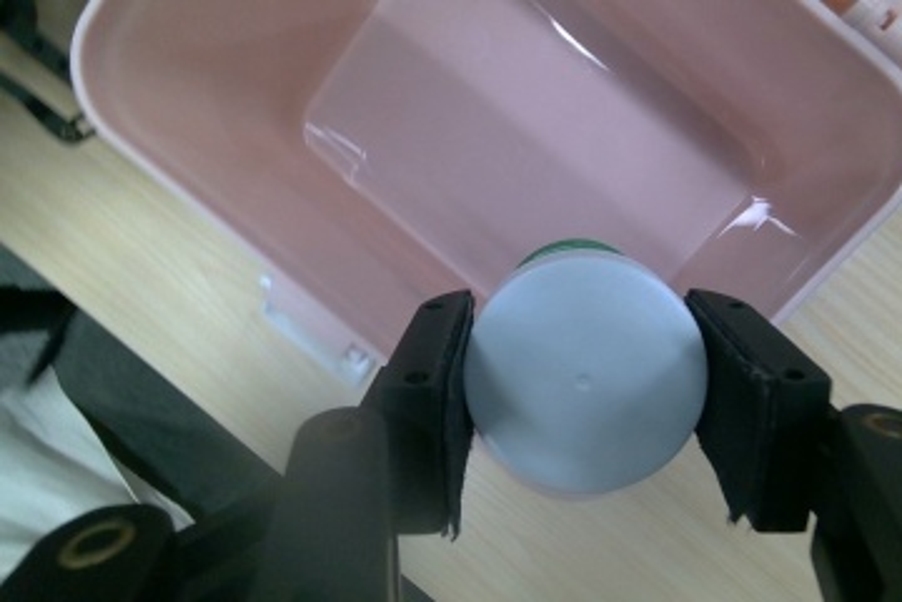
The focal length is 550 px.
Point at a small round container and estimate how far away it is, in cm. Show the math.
Pixel: (585, 359)
Edge pixels: (504, 465), (664, 285)
Apparent size = sqrt((664 - 504)^2 + (465 - 285)^2) = 241 px
Actual size ≈ 3.9 cm
Depth = focal length * actual size / apparent size = 550 * 3.9 / 241 = 8.9 cm
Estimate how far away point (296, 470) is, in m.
0.061
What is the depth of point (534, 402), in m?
0.088
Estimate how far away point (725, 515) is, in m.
0.305
